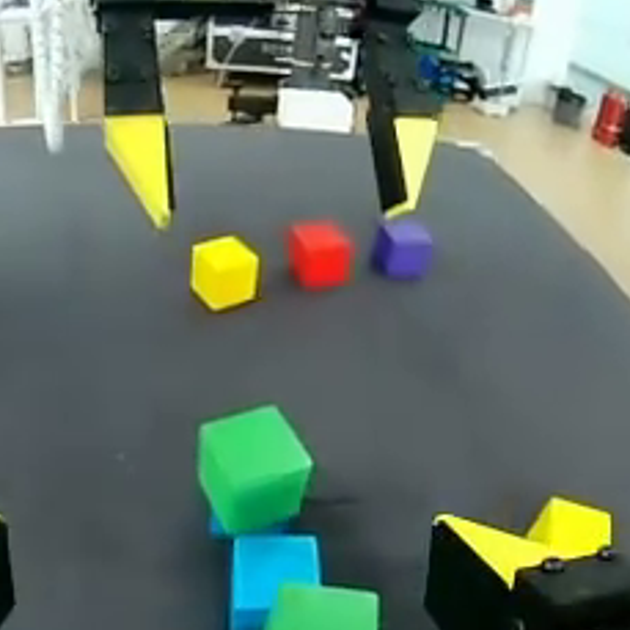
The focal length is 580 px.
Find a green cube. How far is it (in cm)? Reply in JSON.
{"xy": [257, 466], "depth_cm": 18.7}
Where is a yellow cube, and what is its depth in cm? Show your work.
Pixel: (226, 270)
Opposite edges: (224, 237), (224, 309)
Span in pixels = 309 − 237 = 72 px
Real span ≈ 4.4 cm
Distance from the camera = focal length × real span ÷ span in pixels = 580 × 4.4 ÷ 72 = 35.4 cm
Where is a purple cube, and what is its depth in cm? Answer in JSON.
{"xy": [403, 243], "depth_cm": 38.8}
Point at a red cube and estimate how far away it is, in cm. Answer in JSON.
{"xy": [317, 243], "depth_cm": 37.2}
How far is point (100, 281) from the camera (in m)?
0.372
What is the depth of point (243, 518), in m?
0.190
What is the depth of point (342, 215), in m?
0.474
